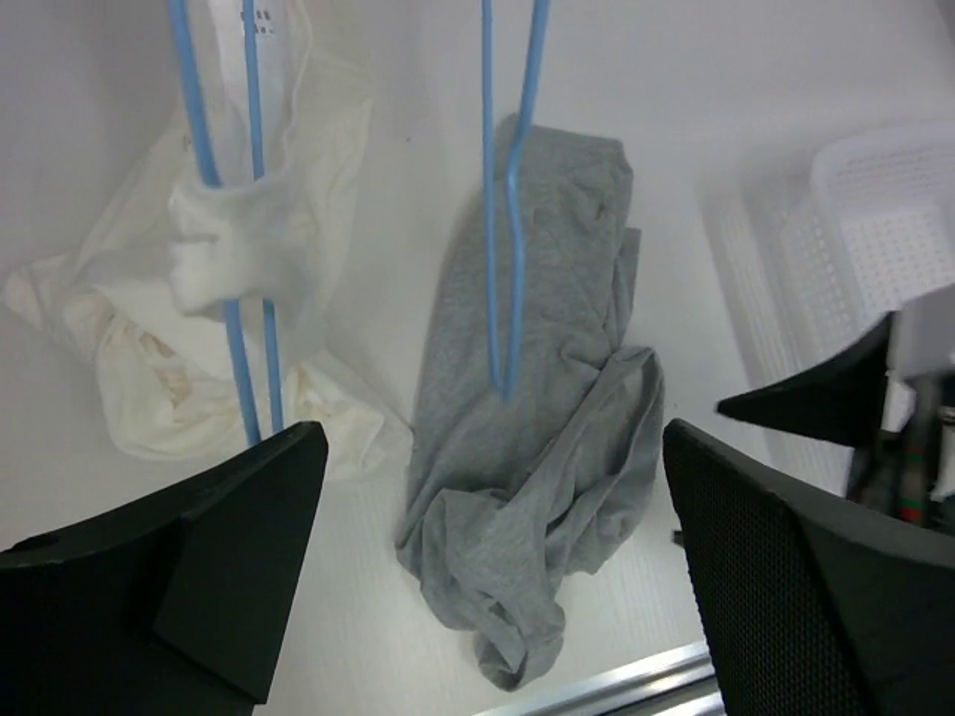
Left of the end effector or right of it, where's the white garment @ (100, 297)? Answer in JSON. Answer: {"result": "left"}
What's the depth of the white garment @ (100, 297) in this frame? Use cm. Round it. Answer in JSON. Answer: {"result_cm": 34}
